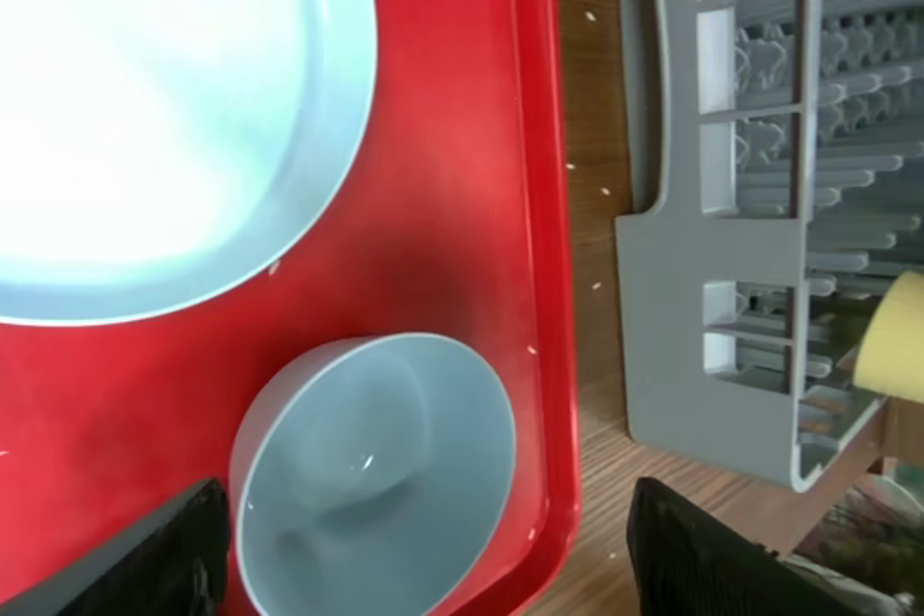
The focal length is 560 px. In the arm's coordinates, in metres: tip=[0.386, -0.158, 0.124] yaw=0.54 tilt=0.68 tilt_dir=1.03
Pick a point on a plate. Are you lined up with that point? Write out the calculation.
Plate: at (122, 134)
Where the gripper would land if lowered vertically: (219, 353)
Offset right in the picture: about -0.027 m
Offset up in the picture: about 0.074 m
Picture right, in the arm's axes = (cos(yaw), sin(yaw)) = (cos(0.54), sin(0.54)) = (0.858, 0.514)
Picture up, in the arm's axes = (-sin(yaw), cos(yaw)) = (-0.514, 0.858)
Move = offset right * picture right + offset up * picture up = -0.027 * (0.858, 0.514) + 0.074 * (-0.514, 0.858) = (-0.061, 0.050) m
New position = tip + move = (0.386, -0.158) + (-0.061, 0.050) = (0.325, -0.108) m
Length of the move = sqrt((-0.061)^2 + 0.050^2) = 0.079 m
Lined up (within 0.02 m)? 0.079 >= 0.02, so no
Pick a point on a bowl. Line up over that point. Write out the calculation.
Bowl: at (373, 454)
Where the gripper would land if lowered vertically: (219, 353)
Offset right in the picture: about 0.065 m
Offset up in the picture: about -0.055 m
Picture right, in the arm's axes = (cos(yaw), sin(yaw)) = (cos(0.54), sin(0.54)) = (0.858, 0.514)
Picture up, in the arm's axes = (-sin(yaw), cos(yaw)) = (-0.514, 0.858)
Move = offset right * picture right + offset up * picture up = 0.065 * (0.858, 0.514) + (-0.055) * (-0.514, 0.858) = (0.084, -0.014) m
New position = tip + move = (0.386, -0.158) + (0.084, -0.014) = (0.470, -0.172) m
Length of the move = sqrt(0.084^2 + (-0.014)^2) = 0.085 m
Lined up to begin with (within 0.02 m)? 0.085 >= 0.02, so no
